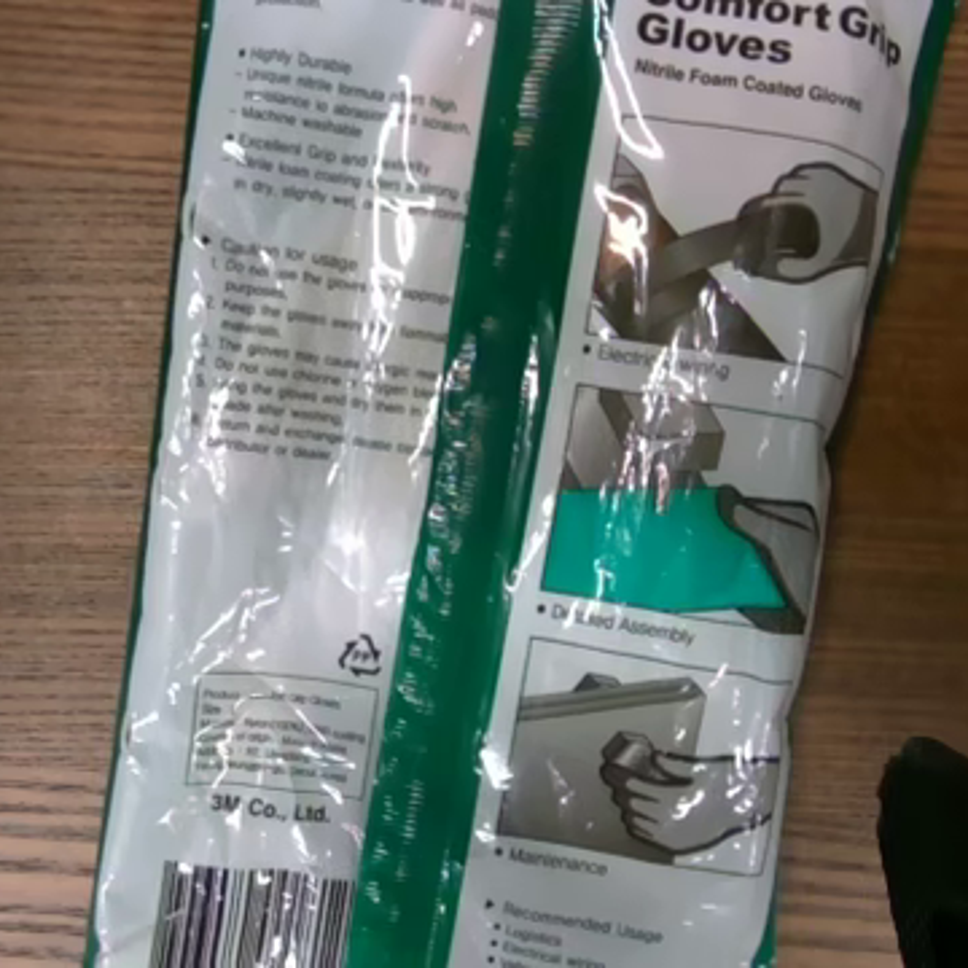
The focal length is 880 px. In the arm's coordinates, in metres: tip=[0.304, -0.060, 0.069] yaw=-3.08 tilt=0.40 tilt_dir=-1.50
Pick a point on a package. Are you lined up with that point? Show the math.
Package: pixel (544, 203)
Going straight down, the gripper lands at: (426, 646)
Error right in the picture ≈ 0.020 m
Error up in the picture ≈ 0.081 m
Picture right, in the arm's axes = (cos(yaw), sin(yaw)) = (cos(-3.08), sin(-3.08)) = (-0.998, -0.062)
Picture up, in the arm's axes = (-sin(yaw), cos(yaw)) = (0.062, -0.998)
Move = error right * picture right + error up * picture up = 0.020 * (-0.998, -0.062) + 0.081 * (0.062, -0.998) = (-0.015, -0.082) m
New position = tip + move = (0.304, -0.060) + (-0.015, -0.082) = (0.289, -0.142) m
Distance to move = sqrt((-0.015)^2 + (-0.082)^2) = 0.083 m
Lined up (within 0.02 m)? 0.083 >= 0.02, so no
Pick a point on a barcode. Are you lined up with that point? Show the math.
Barcode: pixel (246, 918)
Going straight down, the gripper lands at: (426, 646)
Error right in the picture ≈ -0.034 m
Error up in the picture ≈ -0.053 m
Picture right, in the arm's axes = (cos(yaw), sin(yaw)) = (cos(-3.08), sin(-3.08)) = (-0.998, -0.062)
Picture up, in the arm's axes = (-sin(yaw), cos(yaw)) = (0.062, -0.998)
Move = error right * picture right + error up * picture up = -0.034 * (-0.998, -0.062) + (-0.053) * (0.062, -0.998) = (0.031, 0.055) m
New position = tip + move = (0.304, -0.060) + (0.031, 0.055) = (0.335, -0.005) m
Distance to move = sqrt(0.031^2 + 0.055^2) = 0.063 m
Lined up (within 0.02 m)? 0.063 >= 0.02, so no
